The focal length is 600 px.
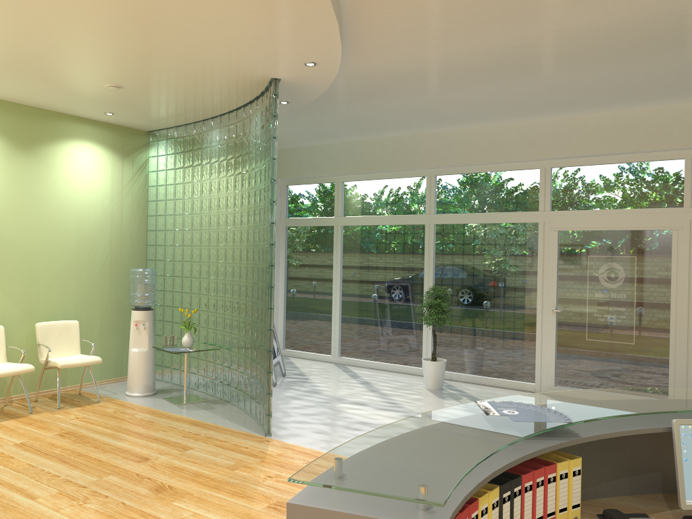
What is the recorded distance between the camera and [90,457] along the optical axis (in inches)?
194

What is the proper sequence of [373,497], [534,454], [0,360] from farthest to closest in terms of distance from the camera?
[0,360] > [534,454] > [373,497]

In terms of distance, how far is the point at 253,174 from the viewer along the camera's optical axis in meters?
6.35

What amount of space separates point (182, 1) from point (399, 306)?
5.87 m

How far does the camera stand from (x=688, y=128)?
6.69 m

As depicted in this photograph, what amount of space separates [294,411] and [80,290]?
3128 mm

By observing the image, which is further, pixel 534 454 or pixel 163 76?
pixel 163 76

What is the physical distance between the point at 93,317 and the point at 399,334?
4230 mm

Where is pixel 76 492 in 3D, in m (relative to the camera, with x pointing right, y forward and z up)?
(-1.90, 4.21, -1.64)

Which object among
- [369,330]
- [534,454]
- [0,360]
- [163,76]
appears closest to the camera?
[534,454]

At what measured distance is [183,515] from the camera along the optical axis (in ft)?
12.8

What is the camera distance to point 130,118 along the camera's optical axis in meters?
7.39

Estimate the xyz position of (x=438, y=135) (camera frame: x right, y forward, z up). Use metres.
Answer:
(1.31, 8.46, 1.75)

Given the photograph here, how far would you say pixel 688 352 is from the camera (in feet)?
22.2

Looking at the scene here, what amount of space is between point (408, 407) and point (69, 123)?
17.3ft

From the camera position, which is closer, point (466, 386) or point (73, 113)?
point (73, 113)

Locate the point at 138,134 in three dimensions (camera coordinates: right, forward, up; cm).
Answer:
(-279, 804, 168)

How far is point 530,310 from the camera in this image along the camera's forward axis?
782 centimetres

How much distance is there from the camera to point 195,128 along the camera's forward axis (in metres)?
7.53

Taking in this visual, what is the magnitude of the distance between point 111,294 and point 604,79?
6.29 metres

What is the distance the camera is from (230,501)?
162 inches

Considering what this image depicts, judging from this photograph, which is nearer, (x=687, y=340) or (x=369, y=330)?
(x=687, y=340)

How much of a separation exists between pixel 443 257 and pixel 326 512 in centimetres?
725
